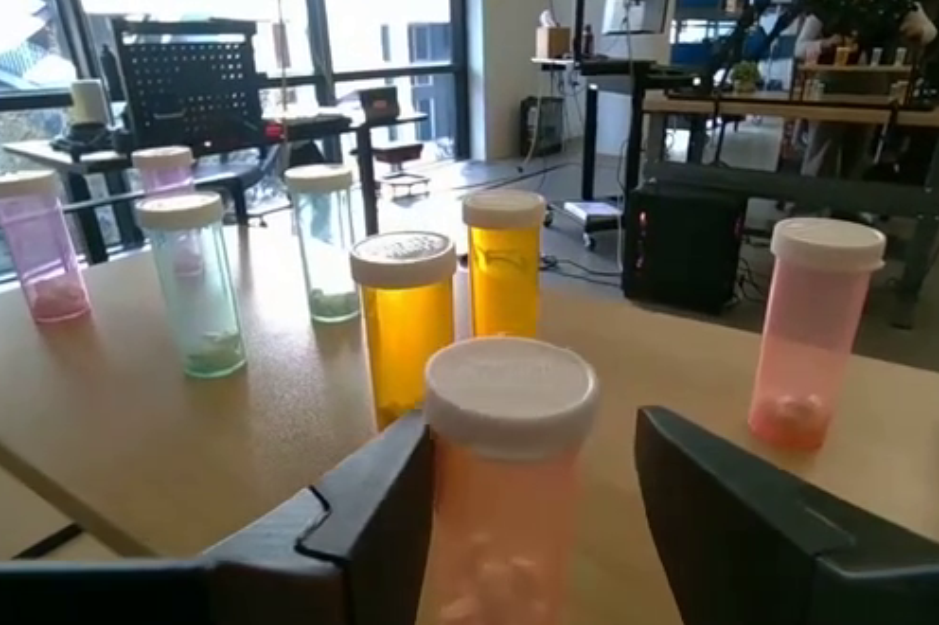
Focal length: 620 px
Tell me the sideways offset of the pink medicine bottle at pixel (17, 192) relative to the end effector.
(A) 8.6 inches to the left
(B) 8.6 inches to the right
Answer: A
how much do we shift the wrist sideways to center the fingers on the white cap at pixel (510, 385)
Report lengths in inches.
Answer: 0.3 inches to the left
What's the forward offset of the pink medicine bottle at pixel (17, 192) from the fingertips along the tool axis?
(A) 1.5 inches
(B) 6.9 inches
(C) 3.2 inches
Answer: B
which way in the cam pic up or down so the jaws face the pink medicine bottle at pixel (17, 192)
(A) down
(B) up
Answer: B
